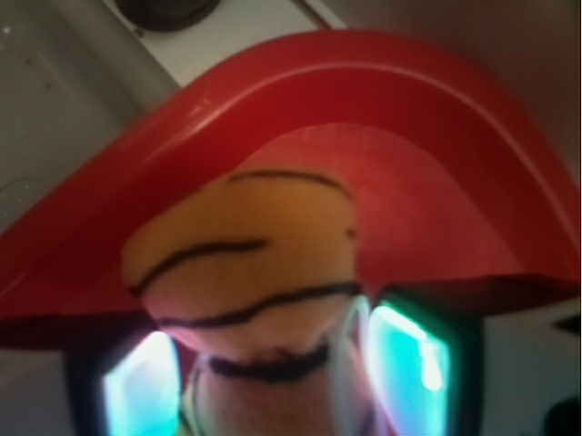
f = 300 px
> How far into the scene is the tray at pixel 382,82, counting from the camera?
Approximately 7.4cm.
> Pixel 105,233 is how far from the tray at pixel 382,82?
They're about 7.7cm apart.
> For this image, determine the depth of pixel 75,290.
7.1cm or so.
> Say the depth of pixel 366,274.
Looks like 8.0cm.
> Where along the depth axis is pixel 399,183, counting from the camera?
That's 8.3cm.
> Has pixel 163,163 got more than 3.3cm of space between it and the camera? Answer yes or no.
yes
